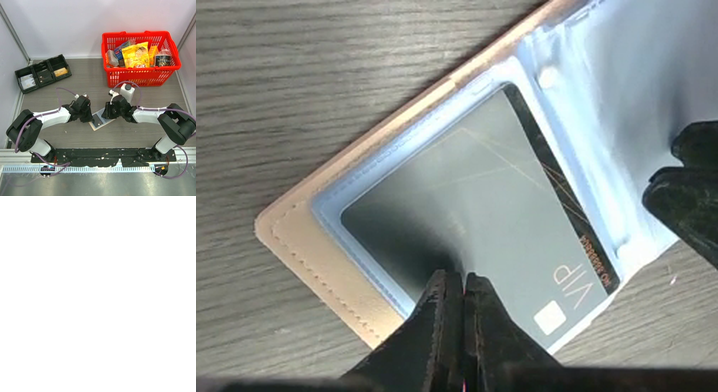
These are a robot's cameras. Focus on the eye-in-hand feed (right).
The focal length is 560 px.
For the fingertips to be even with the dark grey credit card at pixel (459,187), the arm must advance 1.7 centimetres.
